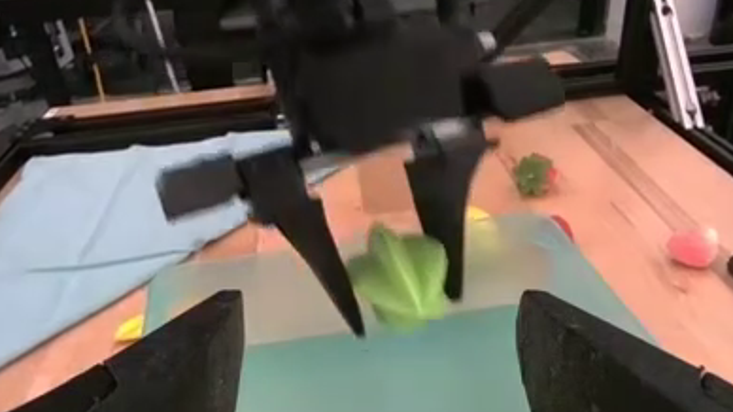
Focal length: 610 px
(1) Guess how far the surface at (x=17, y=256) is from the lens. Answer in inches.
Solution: 20.1
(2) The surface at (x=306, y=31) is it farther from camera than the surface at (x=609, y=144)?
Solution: No.
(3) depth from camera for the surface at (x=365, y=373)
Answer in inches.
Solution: 14.8
